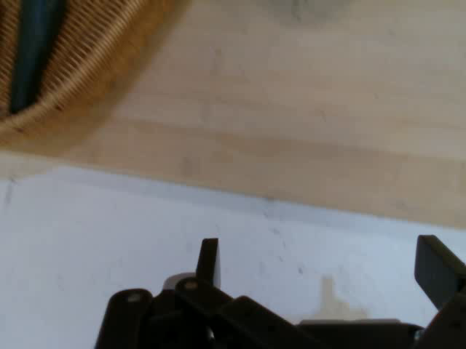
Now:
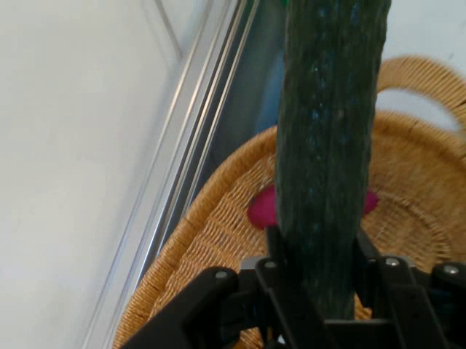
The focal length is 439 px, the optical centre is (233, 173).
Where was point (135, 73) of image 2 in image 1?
out of view
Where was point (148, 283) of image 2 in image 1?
out of view
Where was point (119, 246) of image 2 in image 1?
out of view
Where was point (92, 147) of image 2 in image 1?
out of view
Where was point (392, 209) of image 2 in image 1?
out of view
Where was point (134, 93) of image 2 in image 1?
out of view
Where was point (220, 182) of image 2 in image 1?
out of view
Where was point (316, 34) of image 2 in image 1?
out of view
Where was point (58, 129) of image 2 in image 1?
out of view
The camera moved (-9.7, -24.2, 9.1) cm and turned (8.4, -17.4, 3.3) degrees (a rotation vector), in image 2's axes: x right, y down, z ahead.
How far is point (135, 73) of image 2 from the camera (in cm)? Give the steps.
In image 1: out of view, so can't triangulate
Depth by eye ≈ 55.3 cm
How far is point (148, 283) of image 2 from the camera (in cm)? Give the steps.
In image 1: out of view, so can't triangulate
Depth by eye ≈ 39.2 cm
